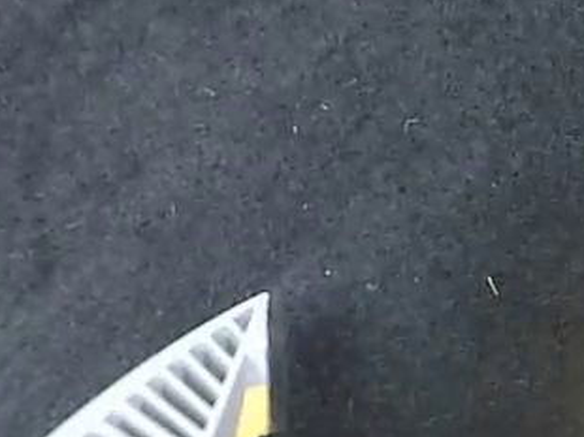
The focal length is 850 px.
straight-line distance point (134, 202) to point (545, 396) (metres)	0.084
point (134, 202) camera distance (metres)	0.146
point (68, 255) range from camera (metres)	0.144
